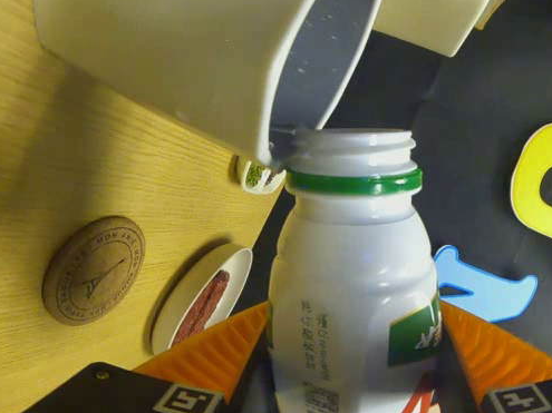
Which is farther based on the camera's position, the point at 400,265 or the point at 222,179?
the point at 222,179

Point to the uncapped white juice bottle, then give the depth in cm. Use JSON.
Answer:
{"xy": [351, 313], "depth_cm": 9.1}

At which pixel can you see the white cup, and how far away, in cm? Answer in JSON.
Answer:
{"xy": [194, 23], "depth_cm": 6.4}

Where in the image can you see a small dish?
[201, 298]

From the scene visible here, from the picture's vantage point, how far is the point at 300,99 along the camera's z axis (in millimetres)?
113

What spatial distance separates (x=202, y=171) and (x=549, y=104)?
0.667 meters

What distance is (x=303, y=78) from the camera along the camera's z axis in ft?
0.364

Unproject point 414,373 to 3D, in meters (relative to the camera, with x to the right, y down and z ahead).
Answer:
(0.039, 0.062, 0.098)

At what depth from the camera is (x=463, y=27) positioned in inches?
12.84

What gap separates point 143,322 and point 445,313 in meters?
0.282

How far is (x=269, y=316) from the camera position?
113 millimetres

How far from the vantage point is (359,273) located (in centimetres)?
9.0

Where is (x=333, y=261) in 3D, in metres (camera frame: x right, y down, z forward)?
(0.014, 0.016, 0.092)

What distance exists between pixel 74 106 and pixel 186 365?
131 mm

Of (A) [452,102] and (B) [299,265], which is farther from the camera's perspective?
(A) [452,102]

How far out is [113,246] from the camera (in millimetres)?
211

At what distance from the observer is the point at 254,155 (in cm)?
7.7

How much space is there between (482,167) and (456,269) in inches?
9.22

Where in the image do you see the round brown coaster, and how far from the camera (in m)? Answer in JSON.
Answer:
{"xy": [94, 269], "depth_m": 0.200}

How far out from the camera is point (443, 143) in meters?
0.613

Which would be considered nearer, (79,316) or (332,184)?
(332,184)
